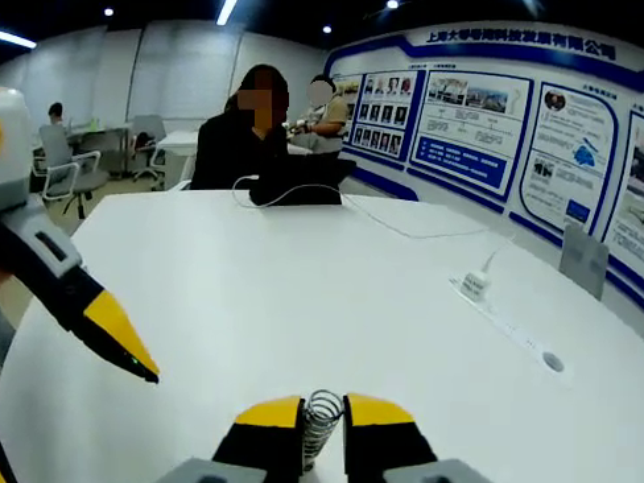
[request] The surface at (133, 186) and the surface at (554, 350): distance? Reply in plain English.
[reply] I get 4.16 m.
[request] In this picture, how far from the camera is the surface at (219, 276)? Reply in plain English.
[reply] Approximately 0.31 m.
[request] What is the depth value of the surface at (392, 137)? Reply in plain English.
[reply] About 2.93 m.
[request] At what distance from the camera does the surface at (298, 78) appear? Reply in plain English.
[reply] That's 4.14 m.
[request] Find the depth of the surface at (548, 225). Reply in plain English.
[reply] I'd estimate 1.51 m.
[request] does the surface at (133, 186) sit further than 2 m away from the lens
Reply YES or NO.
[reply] YES
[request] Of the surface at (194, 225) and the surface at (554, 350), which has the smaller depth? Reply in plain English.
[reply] Looks like the surface at (554, 350).
